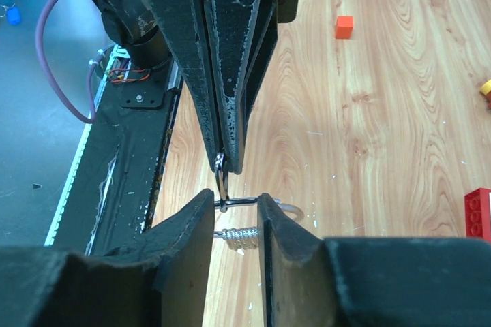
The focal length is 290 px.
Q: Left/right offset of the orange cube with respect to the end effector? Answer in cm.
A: 17 to the right
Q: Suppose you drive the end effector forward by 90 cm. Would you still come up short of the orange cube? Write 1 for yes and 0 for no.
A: 0
